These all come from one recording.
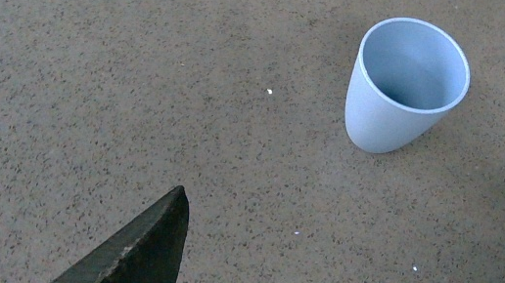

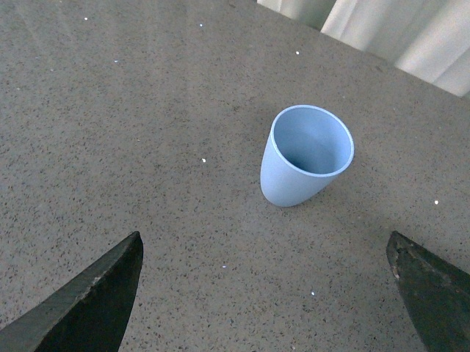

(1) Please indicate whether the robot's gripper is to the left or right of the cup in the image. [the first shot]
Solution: Left.
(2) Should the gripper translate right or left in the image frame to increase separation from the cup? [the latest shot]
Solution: Left.
